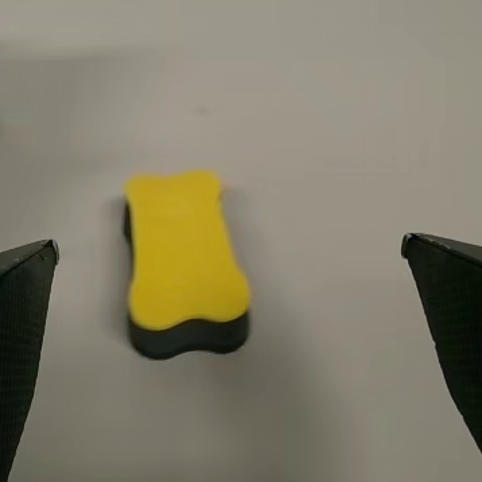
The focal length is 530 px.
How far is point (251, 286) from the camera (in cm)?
19.5
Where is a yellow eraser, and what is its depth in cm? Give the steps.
Location: (187, 286)
Edges: (134, 268), (234, 259)
Span in the image = sqrt((234 - 134)**2 + (268 - 259)**2) = 100 px
Physical span ~ 3.4 cm
Distance from the camera = focal length * physical span / span in the image = 530 * 3.4 / 100 = 18.0 cm
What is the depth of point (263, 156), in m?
0.239
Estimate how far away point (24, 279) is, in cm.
8.4
